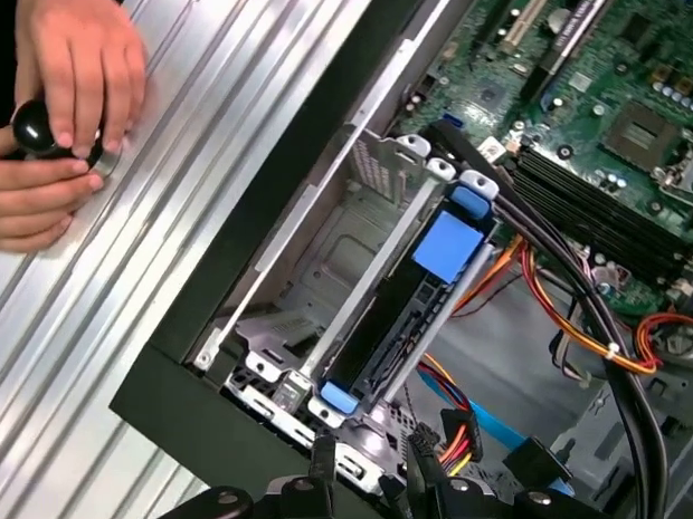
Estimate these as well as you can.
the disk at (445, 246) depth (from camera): 19.4 centimetres
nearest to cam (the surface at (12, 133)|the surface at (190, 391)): The surface at (190, 391)
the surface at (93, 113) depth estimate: 34.2 centimetres
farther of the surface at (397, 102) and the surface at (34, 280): The surface at (34, 280)
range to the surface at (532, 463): 13.9 centimetres
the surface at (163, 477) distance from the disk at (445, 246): 32.3 centimetres
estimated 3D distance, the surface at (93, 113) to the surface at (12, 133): 6.3 centimetres
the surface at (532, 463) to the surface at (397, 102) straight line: 25.8 centimetres
